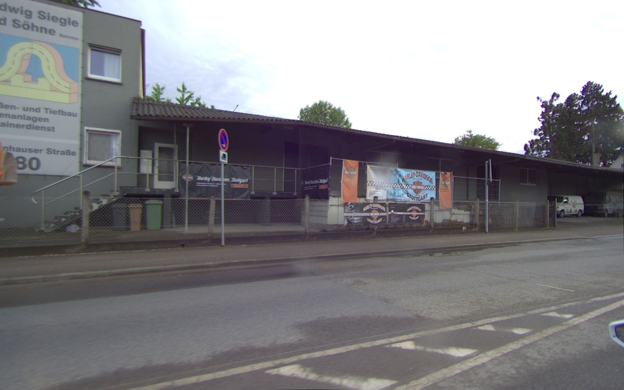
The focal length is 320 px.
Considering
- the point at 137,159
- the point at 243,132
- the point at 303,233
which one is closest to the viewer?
the point at 303,233

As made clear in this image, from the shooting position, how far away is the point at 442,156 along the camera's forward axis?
855 inches

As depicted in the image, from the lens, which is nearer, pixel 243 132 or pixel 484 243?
pixel 484 243

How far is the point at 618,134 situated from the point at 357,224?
64523 millimetres

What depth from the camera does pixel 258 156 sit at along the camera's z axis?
15470 millimetres

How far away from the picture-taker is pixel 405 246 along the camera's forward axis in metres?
10.2

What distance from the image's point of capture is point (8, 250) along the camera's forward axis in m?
7.29

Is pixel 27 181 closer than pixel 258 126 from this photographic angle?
Yes

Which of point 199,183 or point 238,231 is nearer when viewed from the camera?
point 238,231

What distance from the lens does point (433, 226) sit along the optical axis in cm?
1375

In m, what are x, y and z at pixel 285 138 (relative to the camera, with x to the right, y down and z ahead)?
(-1.48, -2.87, 16.37)

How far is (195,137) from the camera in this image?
14082 mm

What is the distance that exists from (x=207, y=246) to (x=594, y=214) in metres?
33.7

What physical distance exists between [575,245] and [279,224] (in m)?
11.0

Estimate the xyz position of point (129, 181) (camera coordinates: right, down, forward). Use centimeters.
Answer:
(-749, -60, 1295)

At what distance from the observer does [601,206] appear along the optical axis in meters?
30.2

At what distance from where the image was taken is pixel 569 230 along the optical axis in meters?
16.6

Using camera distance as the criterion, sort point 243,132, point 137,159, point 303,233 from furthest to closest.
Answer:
point 243,132, point 137,159, point 303,233

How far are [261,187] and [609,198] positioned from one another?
1377 inches

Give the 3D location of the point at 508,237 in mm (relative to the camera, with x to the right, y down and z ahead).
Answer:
(7914, 1565, 13072)

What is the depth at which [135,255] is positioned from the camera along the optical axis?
757cm

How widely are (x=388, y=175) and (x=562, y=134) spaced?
64425 millimetres

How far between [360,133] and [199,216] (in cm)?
798
